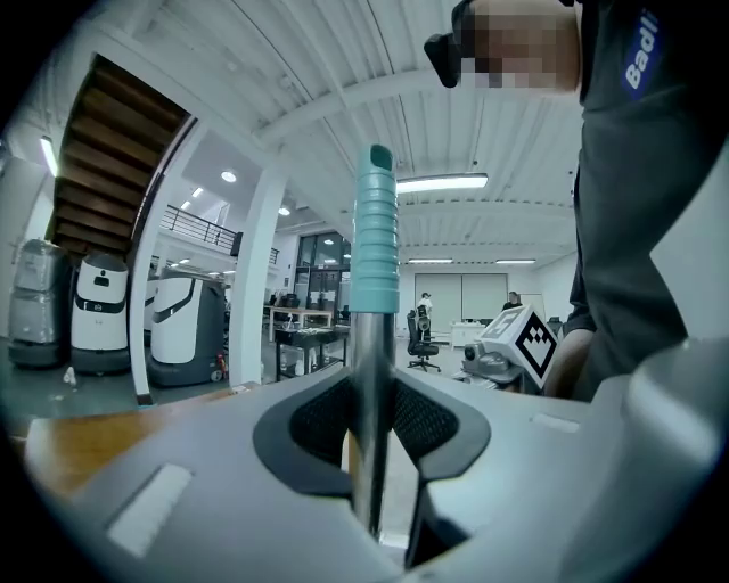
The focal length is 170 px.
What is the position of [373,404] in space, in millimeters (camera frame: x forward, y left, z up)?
(76, -3, -59)

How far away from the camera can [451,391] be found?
6.7 centimetres

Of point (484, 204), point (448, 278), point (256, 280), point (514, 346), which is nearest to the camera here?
point (514, 346)

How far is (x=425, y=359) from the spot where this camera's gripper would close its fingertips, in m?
3.63

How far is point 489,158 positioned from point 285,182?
2350 mm

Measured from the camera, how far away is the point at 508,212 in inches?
83.19

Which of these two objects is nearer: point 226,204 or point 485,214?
point 485,214

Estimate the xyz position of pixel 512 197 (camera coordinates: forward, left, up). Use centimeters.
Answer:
(198.7, -220.8, 136.0)

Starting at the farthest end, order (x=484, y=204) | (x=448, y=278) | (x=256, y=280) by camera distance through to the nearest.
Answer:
1. (x=448, y=278)
2. (x=484, y=204)
3. (x=256, y=280)

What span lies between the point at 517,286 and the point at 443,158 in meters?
5.70

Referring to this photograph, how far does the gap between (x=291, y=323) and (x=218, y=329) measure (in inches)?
31.59

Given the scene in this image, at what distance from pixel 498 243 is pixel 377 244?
16.161 feet

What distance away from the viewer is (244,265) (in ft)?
4.51

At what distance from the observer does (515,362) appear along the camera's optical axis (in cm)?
13.1

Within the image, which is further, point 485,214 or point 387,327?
point 485,214

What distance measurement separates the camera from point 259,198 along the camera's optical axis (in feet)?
4.83

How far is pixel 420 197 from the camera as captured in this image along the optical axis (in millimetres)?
2436

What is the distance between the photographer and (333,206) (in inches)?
105.74

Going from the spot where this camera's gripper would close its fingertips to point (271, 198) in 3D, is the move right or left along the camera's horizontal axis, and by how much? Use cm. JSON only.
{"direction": "left", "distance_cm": 98.0}

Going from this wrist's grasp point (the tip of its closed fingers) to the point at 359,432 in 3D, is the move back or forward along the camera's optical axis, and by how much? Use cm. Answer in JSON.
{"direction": "back", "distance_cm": 3.2}

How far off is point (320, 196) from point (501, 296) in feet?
20.30

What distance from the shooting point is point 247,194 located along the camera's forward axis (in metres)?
5.39

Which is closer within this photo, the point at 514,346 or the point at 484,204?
the point at 514,346

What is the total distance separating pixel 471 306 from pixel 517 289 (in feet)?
6.19

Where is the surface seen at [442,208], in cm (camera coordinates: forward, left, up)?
(244.1, -118.0, 121.9)

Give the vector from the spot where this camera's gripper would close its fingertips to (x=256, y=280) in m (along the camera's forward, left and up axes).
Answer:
(1.313, 1.022, 0.106)

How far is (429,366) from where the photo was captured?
3.04 metres
